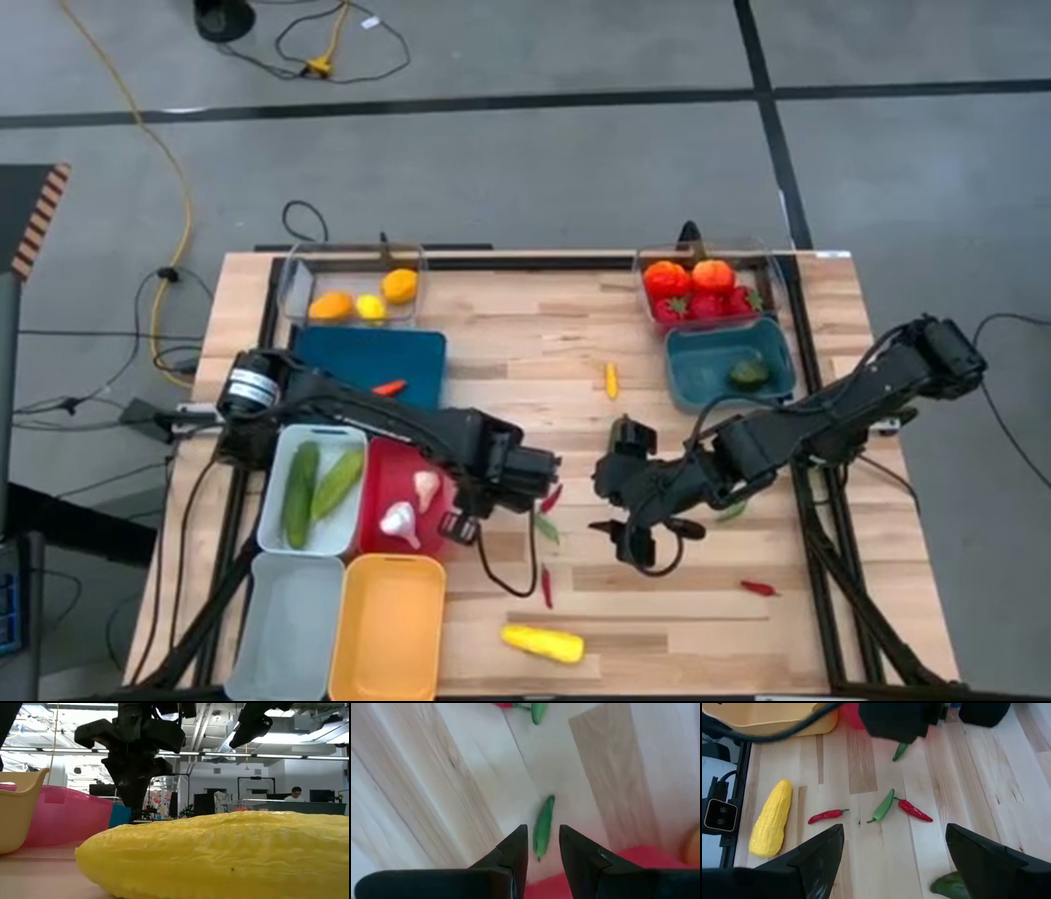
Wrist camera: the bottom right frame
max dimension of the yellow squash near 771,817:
4.6 inches
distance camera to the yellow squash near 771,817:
9.9 inches
